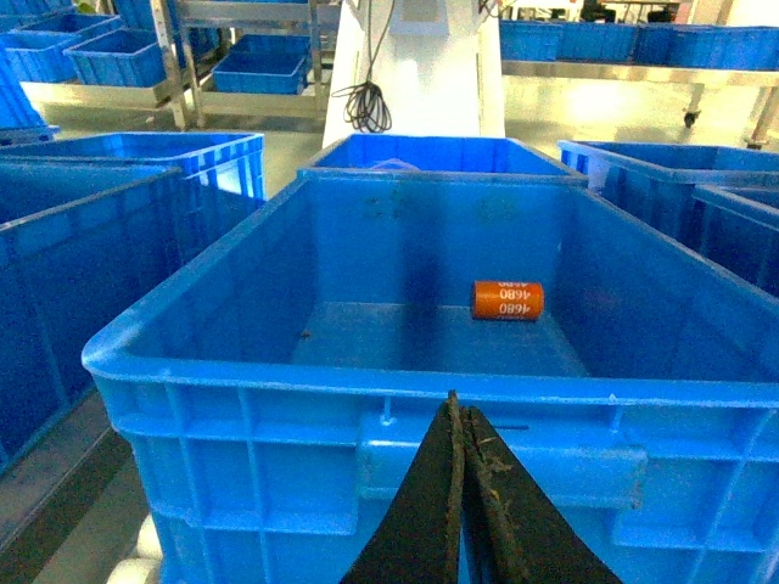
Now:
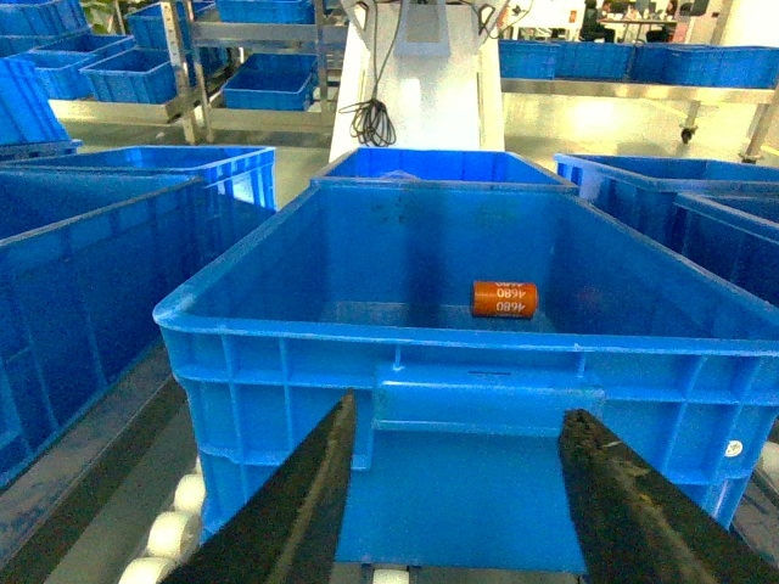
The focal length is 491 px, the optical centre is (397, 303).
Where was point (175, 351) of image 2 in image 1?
[112, 399]
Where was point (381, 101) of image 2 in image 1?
[376, 84]
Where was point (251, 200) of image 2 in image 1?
[238, 190]
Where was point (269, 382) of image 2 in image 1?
[229, 437]
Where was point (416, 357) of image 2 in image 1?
[411, 406]
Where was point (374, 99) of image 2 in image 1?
[368, 82]
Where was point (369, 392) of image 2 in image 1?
[352, 449]
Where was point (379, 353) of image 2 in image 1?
[364, 401]
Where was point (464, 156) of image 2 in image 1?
[463, 143]
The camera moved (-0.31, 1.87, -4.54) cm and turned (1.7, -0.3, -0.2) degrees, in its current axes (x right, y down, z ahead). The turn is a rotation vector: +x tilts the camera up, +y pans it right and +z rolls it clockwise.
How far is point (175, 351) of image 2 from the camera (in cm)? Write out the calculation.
Same point in image 1: (112, 399)
Lens distortion: small
Without the rotation = (112, 399) rotated by (-1.7, 0.3, 0.2) degrees = (113, 413)
Shift in x = 113 - 175 = -62 px
Pixels from centre = 113 - 397 = -284 px
Depth = (focal length * move right - pixels from centre * move ahead) / shift = (491 * (-0.31) - (-284) * (-4.54)) / (-62) = (-152.21 - 1289.36) / (-62) = -1441.57 / (-62) = 23.3 cm
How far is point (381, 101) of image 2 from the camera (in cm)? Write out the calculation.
Same point in image 1: (376, 84)
Lens distortion: small
Without the rotation = (376, 84) rotated by (-1.7, 0.3, 0.2) degrees = (380, 101)
Shift in x = 380 - 381 = -1 px, too small to triangulate
Estimated depth ~ 131.9 cm
